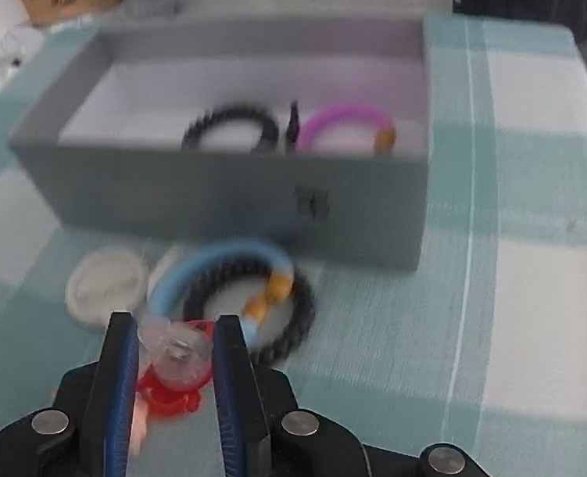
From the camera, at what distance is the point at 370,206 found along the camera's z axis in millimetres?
168

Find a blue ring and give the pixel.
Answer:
(214,252)

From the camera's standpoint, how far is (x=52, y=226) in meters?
0.235

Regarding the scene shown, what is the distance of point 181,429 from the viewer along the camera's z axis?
0.165 metres

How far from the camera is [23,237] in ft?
0.761

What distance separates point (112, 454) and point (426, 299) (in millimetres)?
142

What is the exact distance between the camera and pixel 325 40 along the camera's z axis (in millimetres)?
221

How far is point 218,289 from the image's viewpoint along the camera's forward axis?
198 mm

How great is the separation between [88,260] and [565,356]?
0.214 meters

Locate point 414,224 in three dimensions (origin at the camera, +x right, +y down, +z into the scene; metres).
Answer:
(0.044, -0.005, 0.170)

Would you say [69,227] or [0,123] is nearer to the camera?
[69,227]

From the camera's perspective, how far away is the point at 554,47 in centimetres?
27.2

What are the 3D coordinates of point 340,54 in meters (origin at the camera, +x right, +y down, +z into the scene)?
(0.026, -0.089, 0.226)

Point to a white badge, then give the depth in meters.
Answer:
(106, 286), 0.205 meters

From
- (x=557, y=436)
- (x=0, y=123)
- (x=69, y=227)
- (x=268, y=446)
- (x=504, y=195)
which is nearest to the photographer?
(x=268, y=446)

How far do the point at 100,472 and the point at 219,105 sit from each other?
0.230 meters

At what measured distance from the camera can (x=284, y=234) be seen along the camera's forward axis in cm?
19.3

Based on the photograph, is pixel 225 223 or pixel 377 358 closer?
pixel 377 358

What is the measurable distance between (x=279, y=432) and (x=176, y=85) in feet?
0.750
